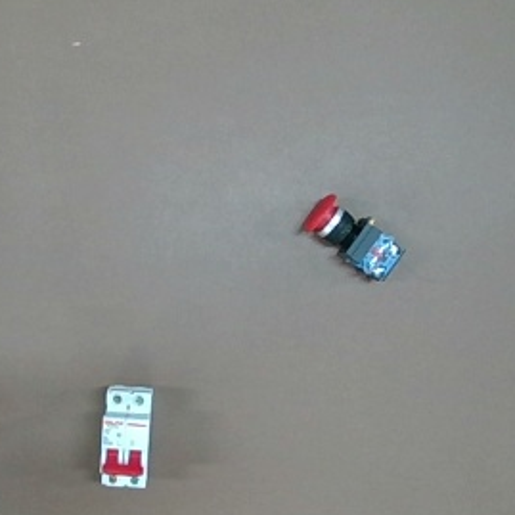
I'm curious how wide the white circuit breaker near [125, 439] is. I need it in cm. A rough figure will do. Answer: Around 4 centimetres
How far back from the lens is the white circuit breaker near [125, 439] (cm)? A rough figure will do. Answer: Around 57 centimetres
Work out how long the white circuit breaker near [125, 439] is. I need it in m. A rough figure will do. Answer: Around 0.08 metres
